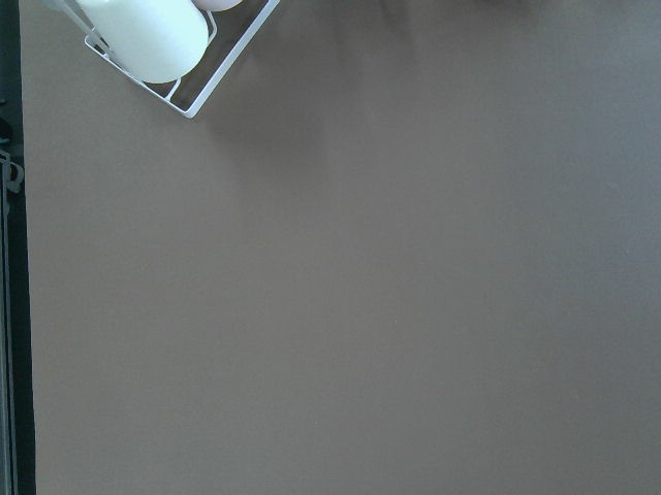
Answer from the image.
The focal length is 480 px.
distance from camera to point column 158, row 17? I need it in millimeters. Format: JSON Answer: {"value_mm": 334}
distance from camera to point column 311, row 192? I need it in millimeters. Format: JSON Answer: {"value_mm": 449}
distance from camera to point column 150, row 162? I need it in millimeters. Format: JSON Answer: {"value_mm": 462}
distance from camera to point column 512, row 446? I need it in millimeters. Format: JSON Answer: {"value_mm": 411}
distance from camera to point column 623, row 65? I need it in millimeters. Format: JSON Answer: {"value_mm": 442}
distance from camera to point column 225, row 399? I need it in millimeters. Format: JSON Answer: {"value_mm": 432}
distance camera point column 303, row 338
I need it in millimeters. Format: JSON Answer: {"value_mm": 434}
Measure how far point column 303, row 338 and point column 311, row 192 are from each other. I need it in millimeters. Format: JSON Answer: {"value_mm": 135}
